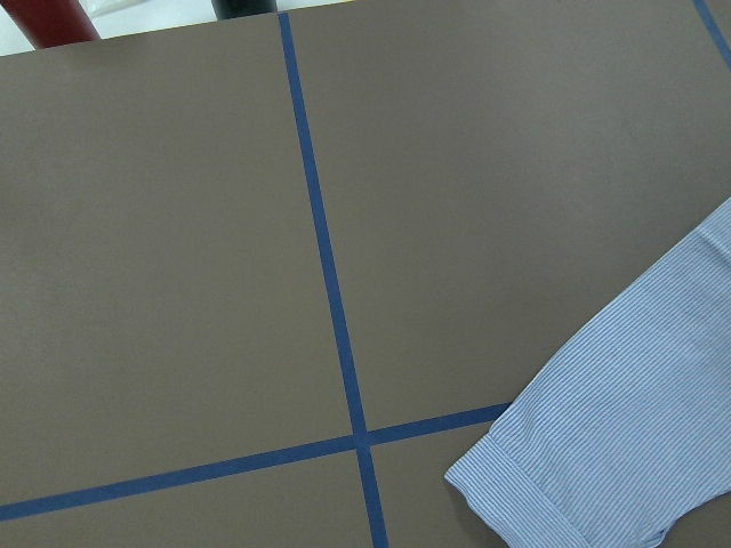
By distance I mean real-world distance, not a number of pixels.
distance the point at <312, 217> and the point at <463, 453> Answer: 21.2 cm
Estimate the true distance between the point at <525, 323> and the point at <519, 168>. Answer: Around 13.4 cm.
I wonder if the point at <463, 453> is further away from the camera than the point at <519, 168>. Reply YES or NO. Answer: NO
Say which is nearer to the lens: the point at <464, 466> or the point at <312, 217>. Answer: I'd say the point at <464, 466>.
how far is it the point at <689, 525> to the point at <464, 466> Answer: 15.4 cm
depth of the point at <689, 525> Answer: Around 35.2 cm.
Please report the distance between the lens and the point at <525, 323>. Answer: It's about 39.9 cm away.
